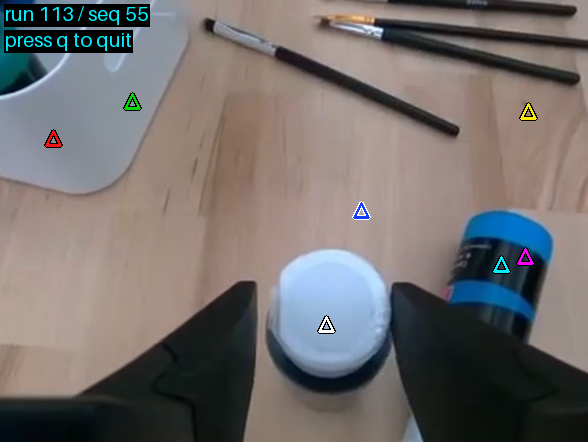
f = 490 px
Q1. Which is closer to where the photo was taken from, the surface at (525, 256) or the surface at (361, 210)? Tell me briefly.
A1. Should be the surface at (525, 256).

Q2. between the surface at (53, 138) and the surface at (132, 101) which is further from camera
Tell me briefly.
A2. Probably the surface at (132, 101).

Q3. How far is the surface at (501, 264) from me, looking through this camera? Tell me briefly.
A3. Roughly 178 millimetres from the viewpoint.

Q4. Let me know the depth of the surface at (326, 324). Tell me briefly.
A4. The camera is 101 millimetres from the surface at (326, 324).

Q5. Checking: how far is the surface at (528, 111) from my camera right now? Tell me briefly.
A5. Roughly 247 millimetres from the viewpoint.

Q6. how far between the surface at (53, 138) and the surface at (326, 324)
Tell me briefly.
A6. Close to 138 millimetres.

